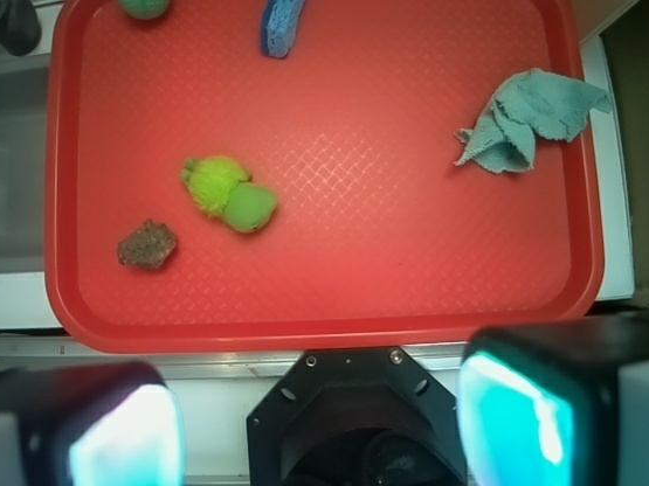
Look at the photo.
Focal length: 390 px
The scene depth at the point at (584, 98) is 287 mm.
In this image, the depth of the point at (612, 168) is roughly 304 mm.
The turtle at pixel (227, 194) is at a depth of 267 mm.
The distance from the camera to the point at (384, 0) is 302 mm.
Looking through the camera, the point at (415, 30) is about 302 mm away.
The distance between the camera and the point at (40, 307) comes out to 290 mm.
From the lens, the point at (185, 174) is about 280 mm away.
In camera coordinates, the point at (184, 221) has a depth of 288 mm.
